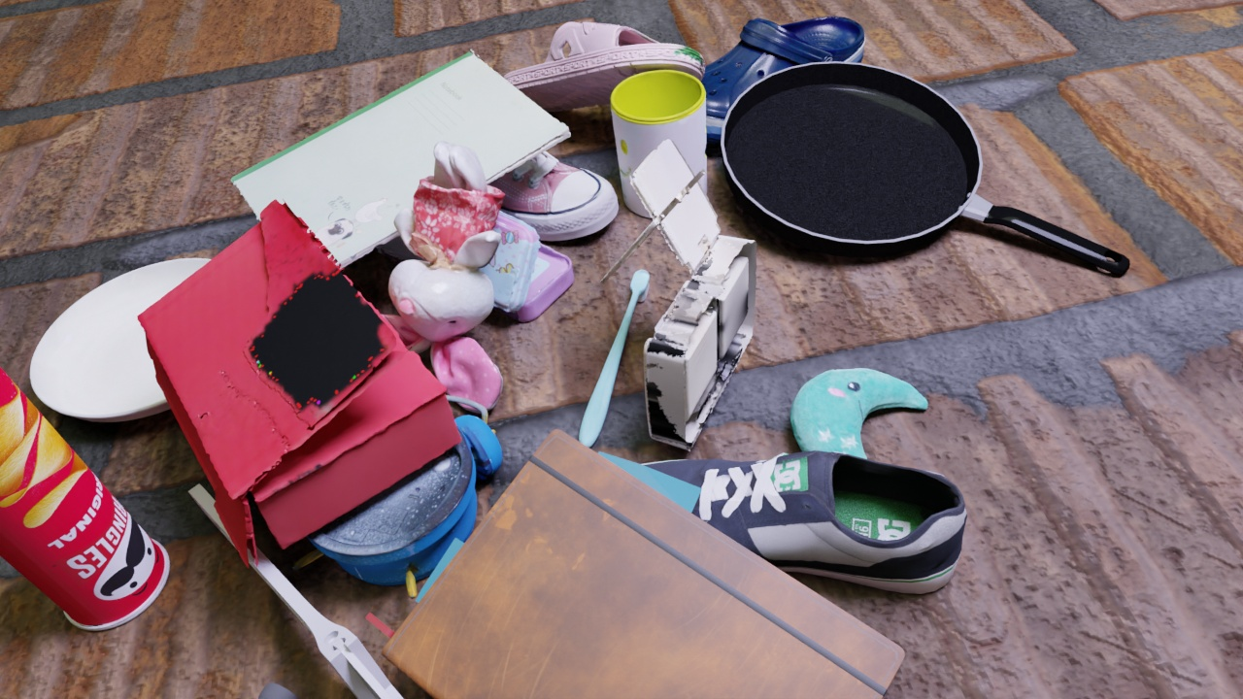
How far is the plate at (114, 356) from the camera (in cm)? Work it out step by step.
Opposite edges: (36, 395), (209, 260)
Actual size parallel to the image plane: about 18.3 cm
Size in pixels = sqrt((209 - 36)^2 + (395 - 260)^2) = 219 px
Focal length: about 890 px
Depth = focal length * actual size / size in pixels = 890 * 18.3 / 219 = 74.4 cm
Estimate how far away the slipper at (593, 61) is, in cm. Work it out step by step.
Opposite edges: (506, 79), (693, 49)
Actual size parallel to the image plane: about 18.5 cm
Size in pixels = sqrt((693 - 506)^2 + (79 - 49)^2) = 189 px
Depth = focal length * actual size / size in pixels = 890 * 18.5 / 189 = 87.1 cm
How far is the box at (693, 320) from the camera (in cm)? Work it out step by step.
Opposite edges: (671, 142), (671, 446)
Actual size parallel to the image plane: about 20.9 cm
Size in pixels = 446 - 142 = 304 px
Depth = focal length * actual size / size in pixels = 890 * 20.9 / 304 = 61.2 cm
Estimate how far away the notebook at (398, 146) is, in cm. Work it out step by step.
Opposite edges: (259, 215), (507, 80)
Actual size parallel to the image plane: about 24.4 cm
Size in pixels = sqrt((507 - 259)^2 + (215 - 80)^2) = 282 px
Depth = focal length * actual size / size in pixels = 890 * 24.4 / 282 = 77.0 cm
